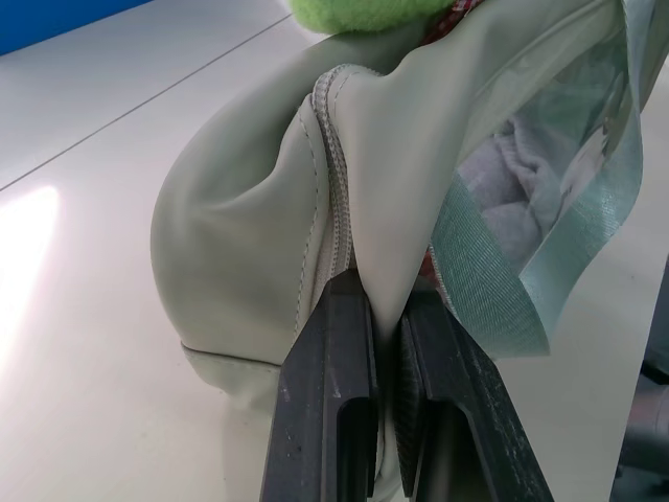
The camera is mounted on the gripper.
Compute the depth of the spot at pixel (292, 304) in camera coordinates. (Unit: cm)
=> Depth: 10.6 cm.
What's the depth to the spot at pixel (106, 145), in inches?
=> Approximately 11.9 in.
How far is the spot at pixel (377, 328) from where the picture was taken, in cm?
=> Close to 7.9 cm.
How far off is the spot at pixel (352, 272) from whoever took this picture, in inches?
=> Somewhere near 3.6 in.
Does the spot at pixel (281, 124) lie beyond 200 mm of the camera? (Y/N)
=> N
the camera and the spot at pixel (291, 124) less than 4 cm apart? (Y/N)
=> N
